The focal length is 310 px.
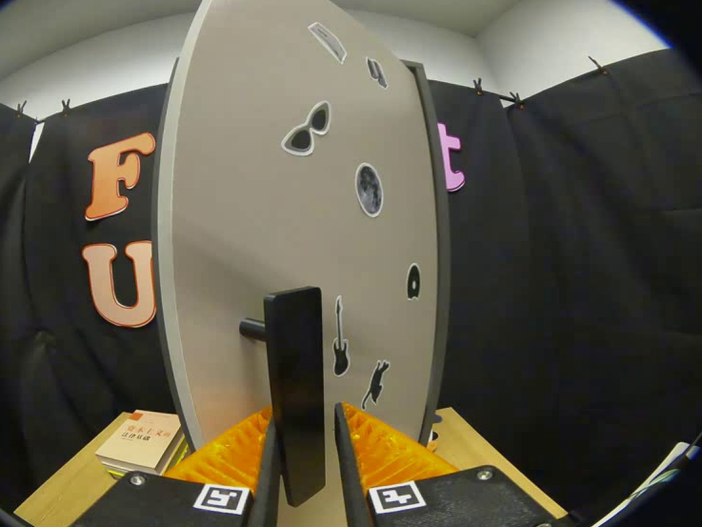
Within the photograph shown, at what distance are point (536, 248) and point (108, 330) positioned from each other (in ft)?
5.31

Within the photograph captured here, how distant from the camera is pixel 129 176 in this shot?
2.728ft

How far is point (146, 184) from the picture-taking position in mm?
843

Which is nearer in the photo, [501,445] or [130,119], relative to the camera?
[130,119]

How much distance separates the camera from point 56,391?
2.296 feet

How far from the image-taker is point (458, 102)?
1.06m

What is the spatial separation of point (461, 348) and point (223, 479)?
3.592 ft

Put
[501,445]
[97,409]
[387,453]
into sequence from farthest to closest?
[501,445], [97,409], [387,453]

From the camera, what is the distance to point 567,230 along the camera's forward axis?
3.142 feet

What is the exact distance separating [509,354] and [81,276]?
5.347ft

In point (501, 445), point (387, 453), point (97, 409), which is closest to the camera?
point (387, 453)

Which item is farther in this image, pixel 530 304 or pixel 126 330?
pixel 530 304

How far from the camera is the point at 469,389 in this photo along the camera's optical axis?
1.04 metres

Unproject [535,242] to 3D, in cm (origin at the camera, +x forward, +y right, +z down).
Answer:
(107.8, 73.4, -10.1)

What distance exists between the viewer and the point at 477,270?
1049mm

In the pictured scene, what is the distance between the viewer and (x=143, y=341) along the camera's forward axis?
83.9 cm

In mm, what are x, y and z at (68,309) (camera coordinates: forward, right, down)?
(773, -1012, 181)

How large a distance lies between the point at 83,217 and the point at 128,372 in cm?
66.3

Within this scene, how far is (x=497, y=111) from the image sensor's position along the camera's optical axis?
1.08 m

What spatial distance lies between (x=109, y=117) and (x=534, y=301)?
1.86 meters

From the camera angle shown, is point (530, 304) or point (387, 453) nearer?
point (387, 453)

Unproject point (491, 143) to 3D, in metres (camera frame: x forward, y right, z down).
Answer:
(1.072, 0.571, -0.544)

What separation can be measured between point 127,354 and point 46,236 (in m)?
0.63
